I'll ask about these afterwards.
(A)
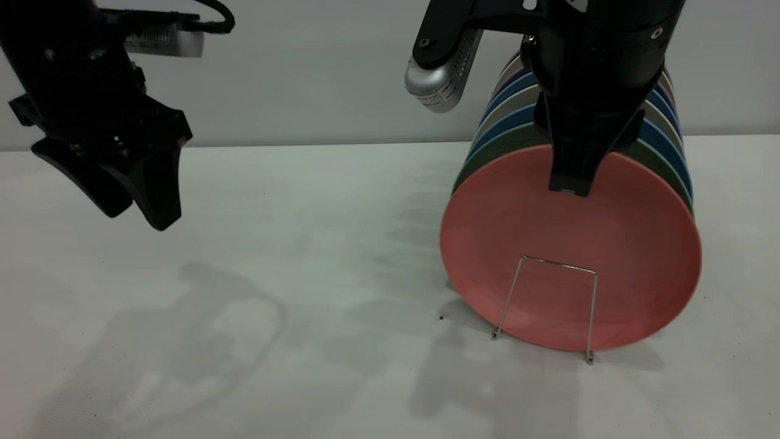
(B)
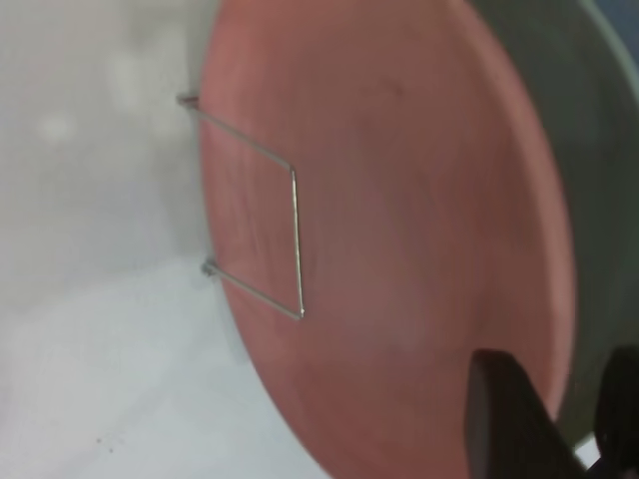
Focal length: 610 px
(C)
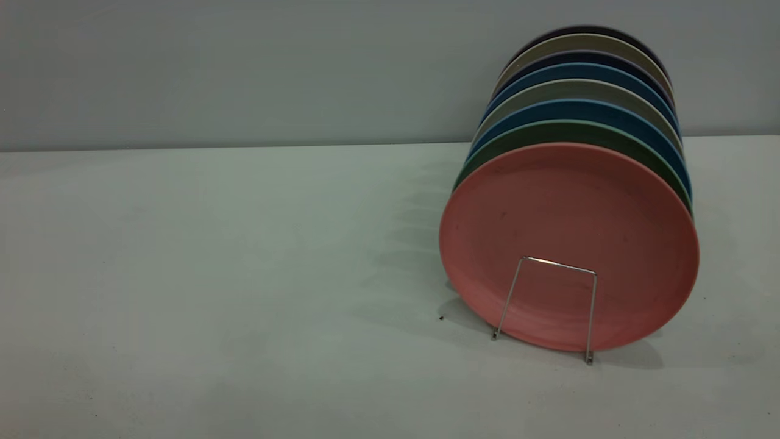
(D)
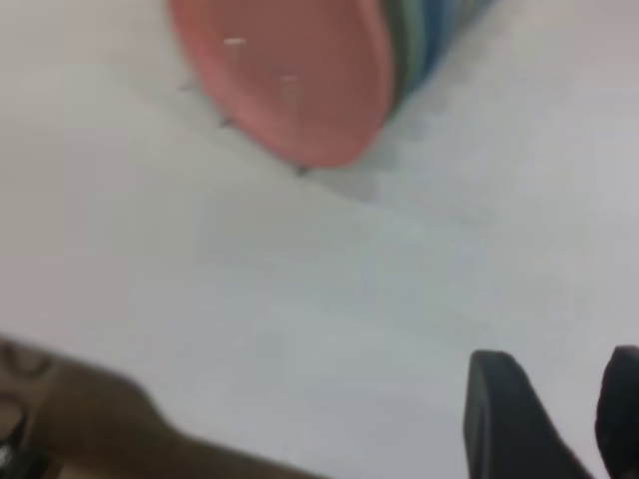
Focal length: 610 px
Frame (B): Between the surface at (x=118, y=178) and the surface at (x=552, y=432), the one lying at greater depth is the surface at (x=118, y=178).
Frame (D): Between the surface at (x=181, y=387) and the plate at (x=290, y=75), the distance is 9 in.
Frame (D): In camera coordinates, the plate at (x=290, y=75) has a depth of 18 in.
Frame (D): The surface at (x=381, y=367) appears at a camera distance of 17 in.
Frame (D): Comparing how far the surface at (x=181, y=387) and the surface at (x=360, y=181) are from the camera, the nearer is the surface at (x=181, y=387).
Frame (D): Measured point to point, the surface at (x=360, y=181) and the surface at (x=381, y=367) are 6 in apart.
